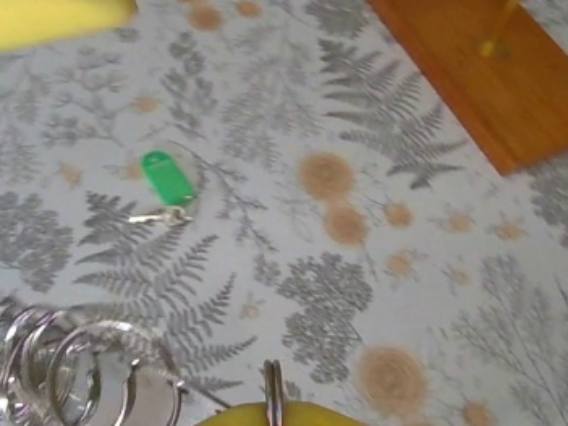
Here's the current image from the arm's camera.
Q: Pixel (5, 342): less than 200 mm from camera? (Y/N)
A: N.
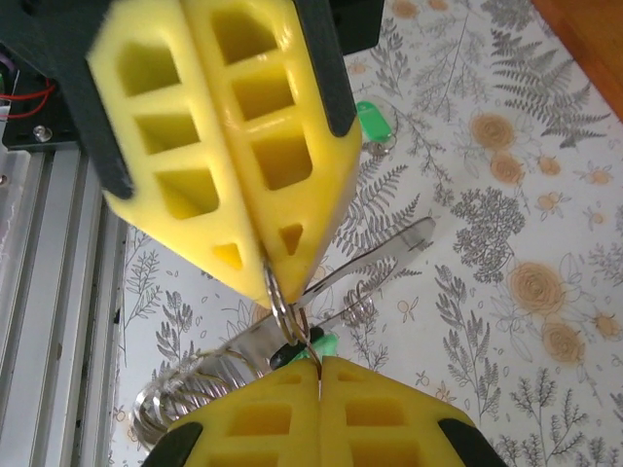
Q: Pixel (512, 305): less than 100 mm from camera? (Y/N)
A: N.
